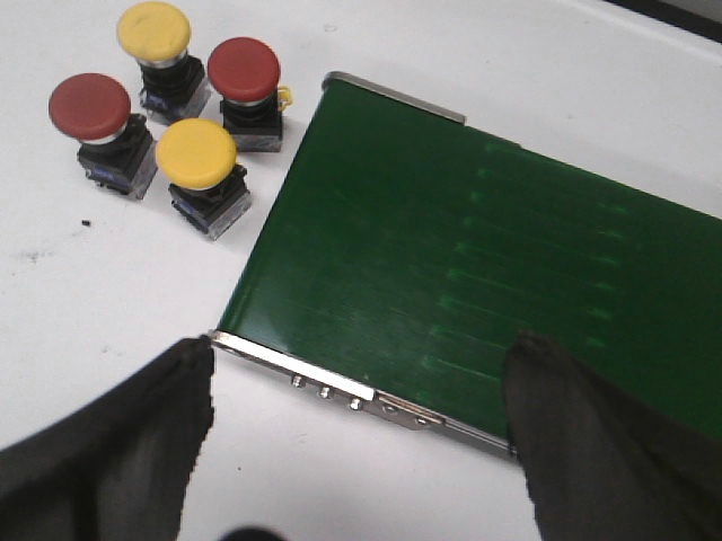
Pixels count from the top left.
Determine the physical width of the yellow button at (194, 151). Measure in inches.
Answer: Approximately 1.5 inches
